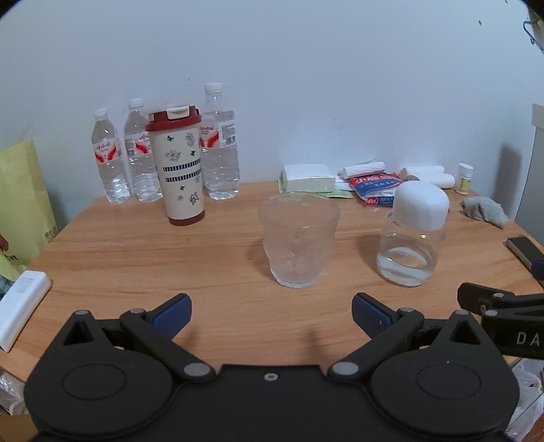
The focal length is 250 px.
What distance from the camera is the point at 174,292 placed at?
28.4 cm

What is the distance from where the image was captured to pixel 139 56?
391mm

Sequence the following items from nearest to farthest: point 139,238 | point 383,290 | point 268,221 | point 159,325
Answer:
point 159,325
point 268,221
point 383,290
point 139,238

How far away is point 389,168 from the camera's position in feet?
1.828

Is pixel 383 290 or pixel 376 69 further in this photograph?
pixel 376 69

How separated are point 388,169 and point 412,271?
37.9cm

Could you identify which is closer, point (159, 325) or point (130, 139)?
point (159, 325)

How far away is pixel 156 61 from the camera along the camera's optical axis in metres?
0.403

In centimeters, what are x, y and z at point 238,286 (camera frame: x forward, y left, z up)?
(29.2, 3.4, -5.5)

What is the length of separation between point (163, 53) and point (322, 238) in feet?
1.582

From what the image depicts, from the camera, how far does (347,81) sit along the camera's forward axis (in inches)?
17.75

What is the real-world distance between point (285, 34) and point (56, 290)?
0.594m

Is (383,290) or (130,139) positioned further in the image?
(130,139)

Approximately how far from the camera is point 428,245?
9.62 inches

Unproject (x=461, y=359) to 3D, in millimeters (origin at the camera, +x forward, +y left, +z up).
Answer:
(54, -56, -35)

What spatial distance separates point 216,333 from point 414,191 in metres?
0.247

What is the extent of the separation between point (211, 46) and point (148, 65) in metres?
0.137

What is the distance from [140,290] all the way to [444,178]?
0.647 meters

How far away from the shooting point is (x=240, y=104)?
472 mm

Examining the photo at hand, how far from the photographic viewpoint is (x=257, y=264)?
12.85 inches

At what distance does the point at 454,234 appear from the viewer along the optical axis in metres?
0.359

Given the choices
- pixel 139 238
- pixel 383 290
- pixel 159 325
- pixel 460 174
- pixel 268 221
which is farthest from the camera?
pixel 460 174

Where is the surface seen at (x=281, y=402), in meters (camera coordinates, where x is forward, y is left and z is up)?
(0.051, -0.003, -0.037)
